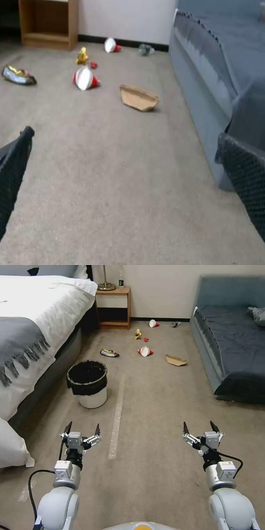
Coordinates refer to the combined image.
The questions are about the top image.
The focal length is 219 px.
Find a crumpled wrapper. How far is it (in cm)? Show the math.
Position in the image: (18, 74)
Edge pixels: (2, 71), (36, 82)
Span in the image = sqrt((36 - 2)**2 + (82 - 71)**2) = 36 px
Actual span ~ 19.5 cm
Depth = focal length * actual span / span in the image = 219 * 19.5 / 36 = 118.6 cm
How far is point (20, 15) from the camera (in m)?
1.591
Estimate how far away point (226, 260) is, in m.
0.478
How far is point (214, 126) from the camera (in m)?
0.684
